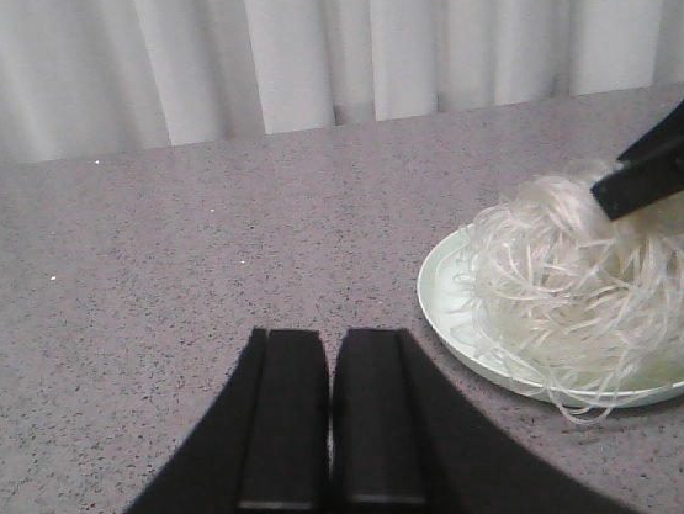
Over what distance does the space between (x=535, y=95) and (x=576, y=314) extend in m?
0.46

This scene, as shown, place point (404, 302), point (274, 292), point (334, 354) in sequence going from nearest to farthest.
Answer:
point (334, 354) < point (404, 302) < point (274, 292)

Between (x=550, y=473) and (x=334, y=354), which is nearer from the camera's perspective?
(x=550, y=473)

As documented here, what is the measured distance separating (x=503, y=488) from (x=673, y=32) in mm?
765

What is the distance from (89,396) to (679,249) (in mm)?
341

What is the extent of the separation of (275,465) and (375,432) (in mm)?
16

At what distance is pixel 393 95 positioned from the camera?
27.63 inches

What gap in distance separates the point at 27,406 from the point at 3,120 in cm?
48.5

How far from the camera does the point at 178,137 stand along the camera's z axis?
0.72m

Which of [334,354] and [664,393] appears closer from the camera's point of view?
[664,393]

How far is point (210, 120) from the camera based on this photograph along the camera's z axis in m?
0.72

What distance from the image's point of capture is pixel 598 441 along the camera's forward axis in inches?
11.85

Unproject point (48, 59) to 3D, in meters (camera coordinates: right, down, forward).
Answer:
(-0.332, -0.223, 0.676)

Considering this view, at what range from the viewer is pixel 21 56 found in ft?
2.19

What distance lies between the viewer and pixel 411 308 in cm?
40.3

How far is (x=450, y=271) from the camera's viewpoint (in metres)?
0.42

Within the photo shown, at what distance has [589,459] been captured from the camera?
0.29 meters

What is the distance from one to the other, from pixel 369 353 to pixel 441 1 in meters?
0.64

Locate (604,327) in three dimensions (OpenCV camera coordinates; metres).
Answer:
(0.131, 0.035, 0.308)

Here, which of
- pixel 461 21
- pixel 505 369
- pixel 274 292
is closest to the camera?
pixel 505 369

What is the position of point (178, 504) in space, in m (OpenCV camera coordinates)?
(-0.018, 0.028, 0.069)

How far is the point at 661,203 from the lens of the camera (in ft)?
1.03

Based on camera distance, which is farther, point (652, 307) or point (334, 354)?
point (334, 354)
